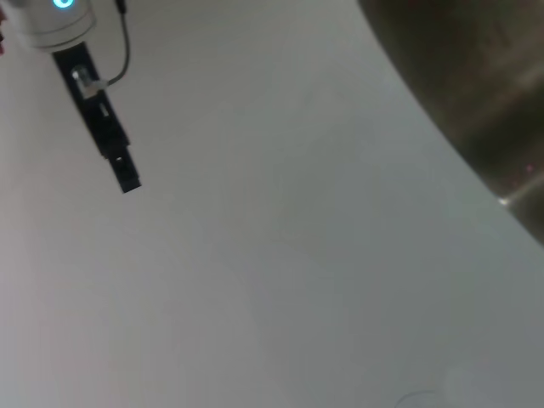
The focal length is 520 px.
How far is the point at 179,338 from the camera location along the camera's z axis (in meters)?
0.492

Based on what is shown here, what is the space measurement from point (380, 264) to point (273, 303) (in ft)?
0.342

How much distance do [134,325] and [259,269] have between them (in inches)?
5.28

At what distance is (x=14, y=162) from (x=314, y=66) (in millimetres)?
327

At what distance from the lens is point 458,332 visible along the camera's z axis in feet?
1.429

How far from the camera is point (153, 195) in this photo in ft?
1.730

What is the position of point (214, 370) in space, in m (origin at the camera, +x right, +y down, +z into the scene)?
(-0.048, 0.151, 0.480)

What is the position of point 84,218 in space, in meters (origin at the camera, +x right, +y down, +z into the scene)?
(-0.186, 0.013, 0.532)

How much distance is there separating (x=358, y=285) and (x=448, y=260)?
0.080 metres

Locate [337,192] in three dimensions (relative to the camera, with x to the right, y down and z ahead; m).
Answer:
(0.068, -0.013, 0.489)

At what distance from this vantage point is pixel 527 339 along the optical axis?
41.6cm

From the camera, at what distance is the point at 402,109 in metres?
0.494

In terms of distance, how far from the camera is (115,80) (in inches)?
21.57

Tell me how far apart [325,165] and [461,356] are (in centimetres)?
20.5

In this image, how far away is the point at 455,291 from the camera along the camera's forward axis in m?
0.445

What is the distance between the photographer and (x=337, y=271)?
0.474 m

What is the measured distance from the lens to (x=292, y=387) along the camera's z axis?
46.1cm

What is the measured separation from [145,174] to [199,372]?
0.665 ft
